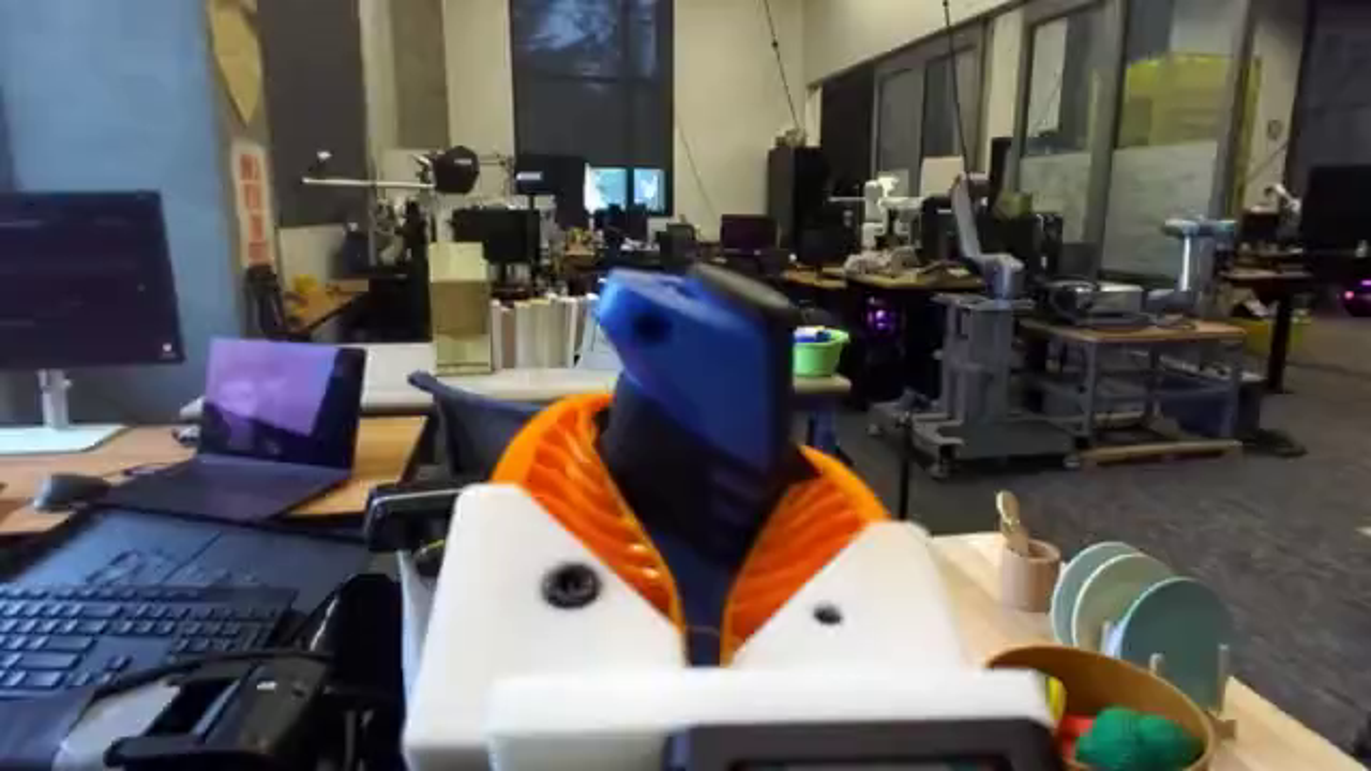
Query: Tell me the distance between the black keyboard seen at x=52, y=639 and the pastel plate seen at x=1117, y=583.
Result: approximately 0.940 m
